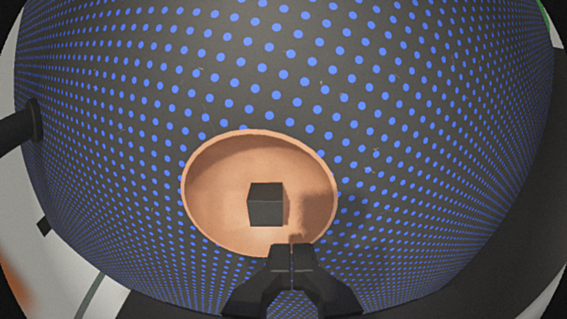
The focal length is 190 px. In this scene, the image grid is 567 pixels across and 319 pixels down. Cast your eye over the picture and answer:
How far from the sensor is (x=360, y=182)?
169mm

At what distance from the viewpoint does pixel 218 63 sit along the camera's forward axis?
4.90 inches

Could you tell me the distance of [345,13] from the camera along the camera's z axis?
0.108 m

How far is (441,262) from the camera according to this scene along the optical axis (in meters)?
0.266

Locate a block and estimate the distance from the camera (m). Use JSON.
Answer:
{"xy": [265, 205], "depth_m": 0.139}

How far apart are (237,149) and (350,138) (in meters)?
0.093

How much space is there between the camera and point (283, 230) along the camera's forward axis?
17.3cm

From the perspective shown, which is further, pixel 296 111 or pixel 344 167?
pixel 344 167

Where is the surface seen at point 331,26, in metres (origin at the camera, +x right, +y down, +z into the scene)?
(0.036, -0.100, 0.113)

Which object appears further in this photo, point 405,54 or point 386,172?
point 386,172

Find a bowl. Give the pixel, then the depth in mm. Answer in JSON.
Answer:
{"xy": [244, 165], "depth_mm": 156}

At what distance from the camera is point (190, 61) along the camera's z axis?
0.122 meters

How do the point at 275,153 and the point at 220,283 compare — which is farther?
the point at 220,283

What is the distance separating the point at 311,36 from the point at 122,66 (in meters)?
0.174

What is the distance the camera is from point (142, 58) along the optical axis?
0.116 metres

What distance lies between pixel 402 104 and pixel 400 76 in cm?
2.4

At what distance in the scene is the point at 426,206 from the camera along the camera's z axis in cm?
18.8

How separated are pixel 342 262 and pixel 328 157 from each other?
165 millimetres

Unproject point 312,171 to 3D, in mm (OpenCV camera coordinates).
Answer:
(22, 9, 144)
